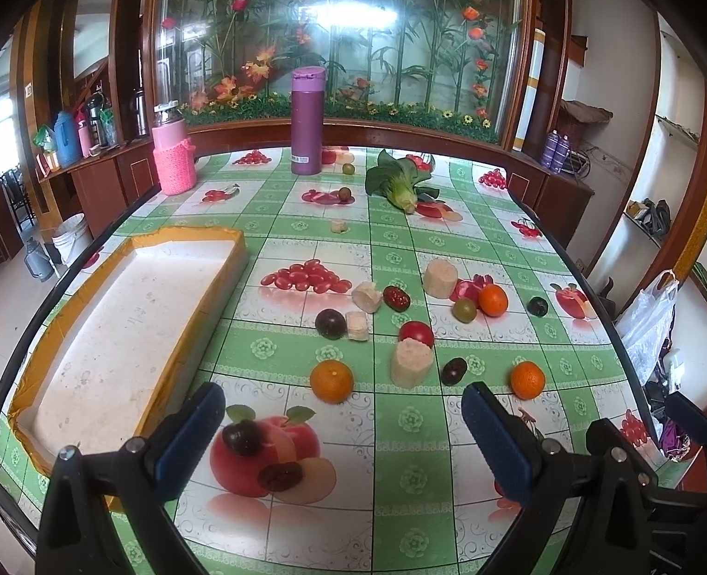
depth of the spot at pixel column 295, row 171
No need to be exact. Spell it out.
fifty-three centimetres

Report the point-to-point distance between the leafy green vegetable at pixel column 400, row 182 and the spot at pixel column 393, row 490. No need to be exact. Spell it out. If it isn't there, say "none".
forty-two centimetres

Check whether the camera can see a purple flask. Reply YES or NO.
YES

